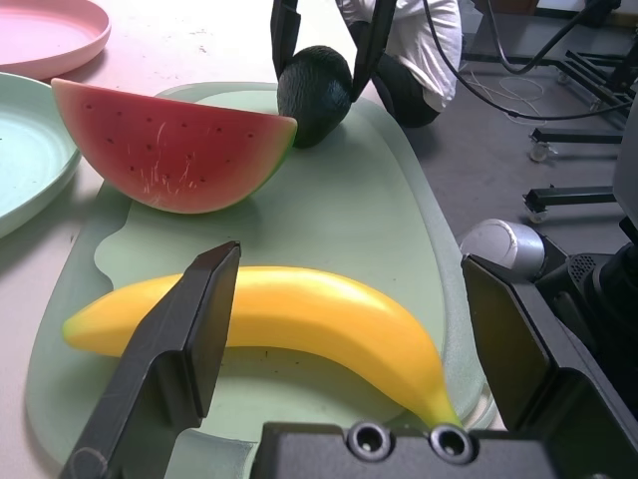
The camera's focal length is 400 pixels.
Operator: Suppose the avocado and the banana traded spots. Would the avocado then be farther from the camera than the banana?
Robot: no
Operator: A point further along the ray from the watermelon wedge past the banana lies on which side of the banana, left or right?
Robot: right
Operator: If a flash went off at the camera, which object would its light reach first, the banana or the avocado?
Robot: the banana
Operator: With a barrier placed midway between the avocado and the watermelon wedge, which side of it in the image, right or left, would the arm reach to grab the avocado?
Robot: right
